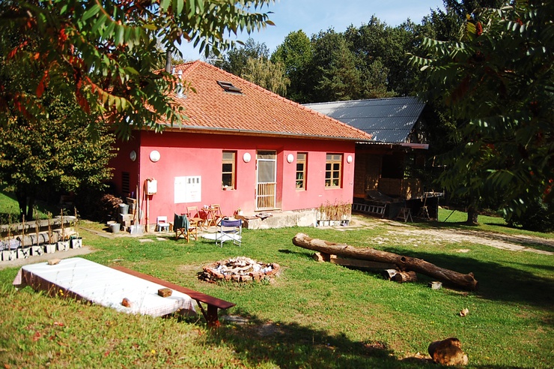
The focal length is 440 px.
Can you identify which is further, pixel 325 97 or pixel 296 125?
pixel 325 97

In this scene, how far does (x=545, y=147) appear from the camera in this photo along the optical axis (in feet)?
11.9

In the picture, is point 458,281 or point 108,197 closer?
point 458,281

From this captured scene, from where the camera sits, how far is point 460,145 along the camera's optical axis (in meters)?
4.51

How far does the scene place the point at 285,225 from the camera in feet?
53.2

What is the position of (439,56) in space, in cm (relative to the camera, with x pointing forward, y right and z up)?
(528, 196, 154)

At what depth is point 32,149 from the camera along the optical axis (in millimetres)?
10992

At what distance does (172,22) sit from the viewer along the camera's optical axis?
4.57 meters

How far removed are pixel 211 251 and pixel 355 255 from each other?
12.0ft

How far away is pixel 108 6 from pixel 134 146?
1032 cm

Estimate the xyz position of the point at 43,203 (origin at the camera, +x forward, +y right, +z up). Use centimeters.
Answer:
(1666, -889, -73)

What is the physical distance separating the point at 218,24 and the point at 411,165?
19959 millimetres

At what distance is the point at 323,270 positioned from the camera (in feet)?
33.6

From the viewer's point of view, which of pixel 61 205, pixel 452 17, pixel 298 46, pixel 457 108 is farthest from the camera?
pixel 298 46

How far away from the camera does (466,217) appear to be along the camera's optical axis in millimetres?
25859

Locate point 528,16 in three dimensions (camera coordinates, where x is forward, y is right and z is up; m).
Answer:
(3.94, 2.27, 1.51)

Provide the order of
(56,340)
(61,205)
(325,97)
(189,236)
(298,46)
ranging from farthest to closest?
1. (298,46)
2. (325,97)
3. (61,205)
4. (189,236)
5. (56,340)

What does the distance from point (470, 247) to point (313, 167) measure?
6726 mm

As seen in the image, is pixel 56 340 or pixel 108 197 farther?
pixel 108 197

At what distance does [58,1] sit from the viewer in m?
3.41

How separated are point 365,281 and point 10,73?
25.1 feet

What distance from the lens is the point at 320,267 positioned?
1049 cm

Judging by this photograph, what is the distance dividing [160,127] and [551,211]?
13.7 ft
